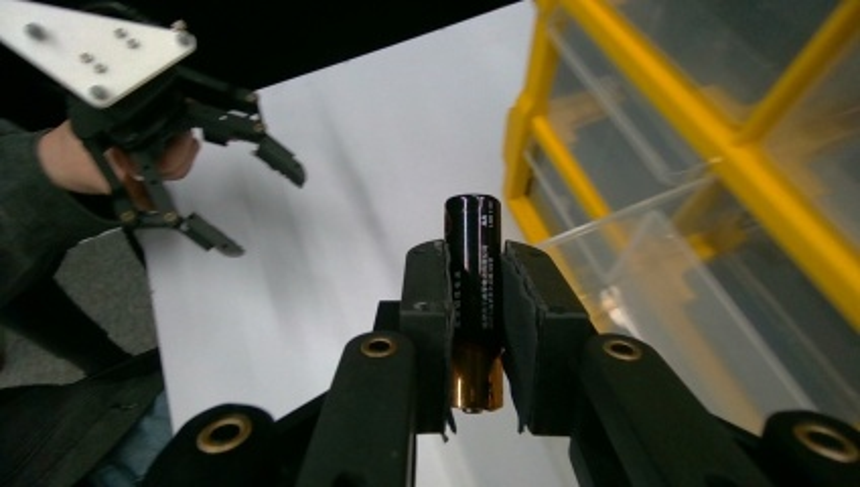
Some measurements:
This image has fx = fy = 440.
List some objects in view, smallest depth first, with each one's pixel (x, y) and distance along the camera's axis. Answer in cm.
1. clear plastic bin: [816, 145], 14.2 cm
2. clear plastic bin: [735, 53], 15.5 cm
3. yellow storage rack: [690, 169], 17.8 cm
4. clear plastic bin: [619, 138], 22.7 cm
5. clear plastic bin: [548, 193], 30.5 cm

